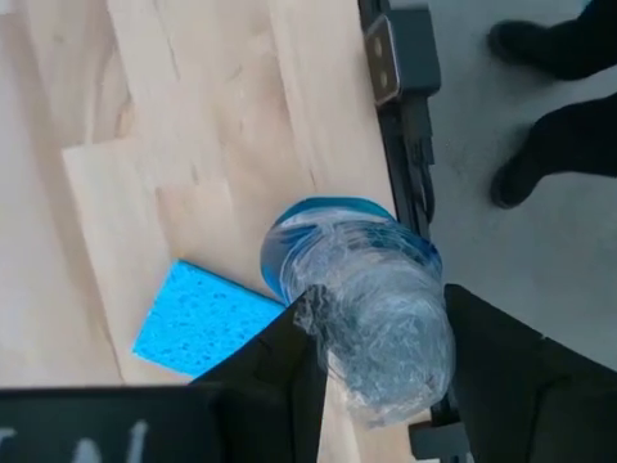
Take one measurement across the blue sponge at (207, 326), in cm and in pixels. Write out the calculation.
True size: about 6.3 cm
Edge pixels: (187, 373), (228, 282)
Size in pixels = sqrt((228 - 187)^2 + (373 - 282)^2) = 100 px
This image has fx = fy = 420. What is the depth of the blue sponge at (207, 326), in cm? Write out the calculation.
Distance = focal length * true size / size in pixels = 420 * 6.3 / 100 = 26.5 cm
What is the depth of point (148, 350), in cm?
25.3
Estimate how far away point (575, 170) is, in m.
0.990
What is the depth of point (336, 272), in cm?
10.2
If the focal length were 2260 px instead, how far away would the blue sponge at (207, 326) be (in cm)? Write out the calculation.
Distance = focal length * true size / size in pixels = 2260 * 6.3 / 100 = 142.4 cm
